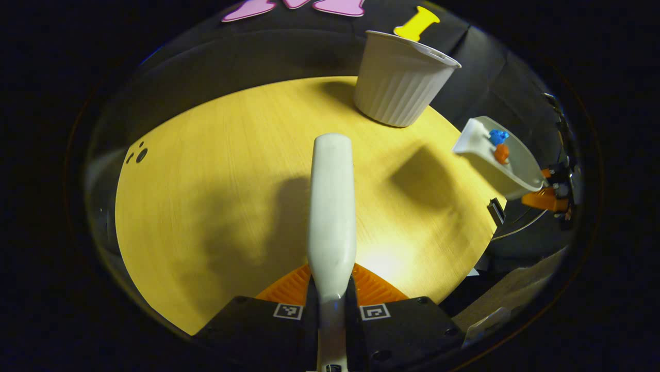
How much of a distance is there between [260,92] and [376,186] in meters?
0.306

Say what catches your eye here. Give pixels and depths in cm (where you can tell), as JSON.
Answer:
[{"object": "white broom", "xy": [331, 207]}, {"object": "bin", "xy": [399, 83], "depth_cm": 17.6}, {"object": "dustpan", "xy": [508, 166]}]

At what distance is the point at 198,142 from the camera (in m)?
0.192

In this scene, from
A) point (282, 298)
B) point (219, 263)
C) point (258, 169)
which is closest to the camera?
point (282, 298)

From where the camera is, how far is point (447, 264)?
163 millimetres

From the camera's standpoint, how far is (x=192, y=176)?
16.8 centimetres

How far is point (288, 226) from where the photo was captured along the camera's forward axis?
16.4cm

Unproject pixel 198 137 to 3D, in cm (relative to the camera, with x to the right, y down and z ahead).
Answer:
(-21.8, -9.8, 19.7)

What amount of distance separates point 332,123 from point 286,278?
238mm

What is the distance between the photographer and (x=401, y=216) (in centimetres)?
18.7

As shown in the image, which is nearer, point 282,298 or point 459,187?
point 282,298

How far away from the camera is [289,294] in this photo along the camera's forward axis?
8.1 cm

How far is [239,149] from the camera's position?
196 mm

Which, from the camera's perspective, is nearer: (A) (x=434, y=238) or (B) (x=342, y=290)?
(B) (x=342, y=290)

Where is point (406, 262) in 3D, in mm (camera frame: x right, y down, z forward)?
(91, 98, 161)

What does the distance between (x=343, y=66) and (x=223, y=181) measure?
40.6 centimetres

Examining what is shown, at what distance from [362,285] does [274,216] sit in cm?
11.7

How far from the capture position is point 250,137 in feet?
0.678
